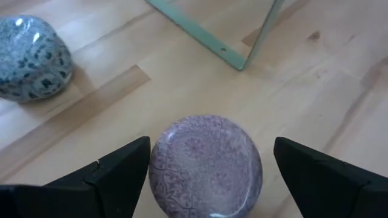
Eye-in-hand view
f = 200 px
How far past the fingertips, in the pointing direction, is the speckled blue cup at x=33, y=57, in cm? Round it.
4 centimetres

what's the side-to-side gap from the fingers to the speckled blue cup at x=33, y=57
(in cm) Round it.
12 centimetres to the left

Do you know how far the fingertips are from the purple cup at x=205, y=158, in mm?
22 millimetres

